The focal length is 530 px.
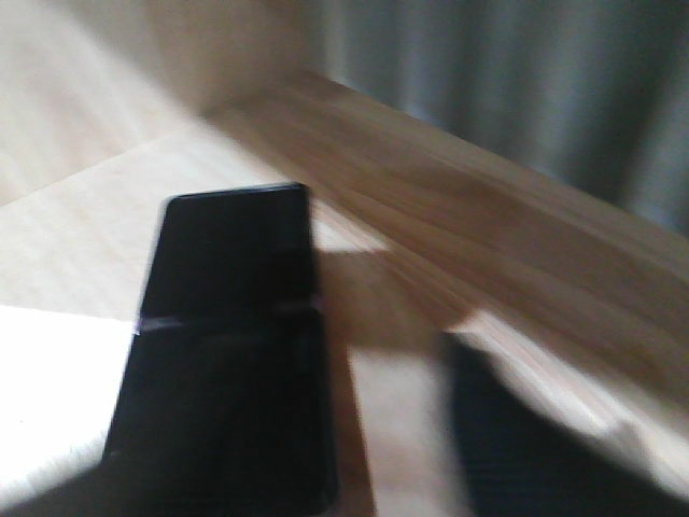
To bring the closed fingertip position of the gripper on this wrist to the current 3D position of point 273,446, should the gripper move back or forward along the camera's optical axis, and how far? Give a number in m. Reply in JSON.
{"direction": "forward", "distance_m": 0.064}

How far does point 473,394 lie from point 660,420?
0.320 feet

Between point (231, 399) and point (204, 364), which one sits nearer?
point (231, 399)

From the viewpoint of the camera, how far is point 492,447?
0.362ft

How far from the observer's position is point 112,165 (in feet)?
1.053

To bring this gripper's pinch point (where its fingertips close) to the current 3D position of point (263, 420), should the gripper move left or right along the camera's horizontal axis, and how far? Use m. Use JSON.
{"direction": "left", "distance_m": 0.028}

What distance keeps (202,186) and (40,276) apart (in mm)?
93

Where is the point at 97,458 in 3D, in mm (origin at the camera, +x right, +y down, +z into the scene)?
(-85, 74, 183)

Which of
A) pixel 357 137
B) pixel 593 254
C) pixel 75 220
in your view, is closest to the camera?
pixel 593 254

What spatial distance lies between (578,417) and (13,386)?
0.212 metres

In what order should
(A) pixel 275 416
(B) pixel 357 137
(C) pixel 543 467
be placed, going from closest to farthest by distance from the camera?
(C) pixel 543 467 → (A) pixel 275 416 → (B) pixel 357 137

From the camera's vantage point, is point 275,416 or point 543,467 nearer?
point 543,467

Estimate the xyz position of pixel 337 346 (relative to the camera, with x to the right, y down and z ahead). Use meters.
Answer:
(-0.004, 0.043, 0.218)

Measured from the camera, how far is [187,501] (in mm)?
113

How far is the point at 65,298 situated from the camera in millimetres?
245

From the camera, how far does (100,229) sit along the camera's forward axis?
27.9 cm

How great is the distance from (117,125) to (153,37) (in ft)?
0.181

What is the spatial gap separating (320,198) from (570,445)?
21.9 centimetres

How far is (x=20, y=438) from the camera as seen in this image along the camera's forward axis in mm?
196

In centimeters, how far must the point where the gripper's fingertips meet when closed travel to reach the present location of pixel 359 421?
8.3

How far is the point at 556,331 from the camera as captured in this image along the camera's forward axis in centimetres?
21.5

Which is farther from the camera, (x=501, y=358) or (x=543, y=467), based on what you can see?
(x=501, y=358)

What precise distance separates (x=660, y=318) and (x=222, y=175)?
230 millimetres

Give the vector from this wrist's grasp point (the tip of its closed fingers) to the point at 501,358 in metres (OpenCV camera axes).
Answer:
(0.057, 0.013, 0.078)

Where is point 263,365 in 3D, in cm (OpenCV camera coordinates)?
(-3.3, 4.9, 21.2)

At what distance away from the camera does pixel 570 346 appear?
0.210 m

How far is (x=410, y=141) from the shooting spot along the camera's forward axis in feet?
1.093
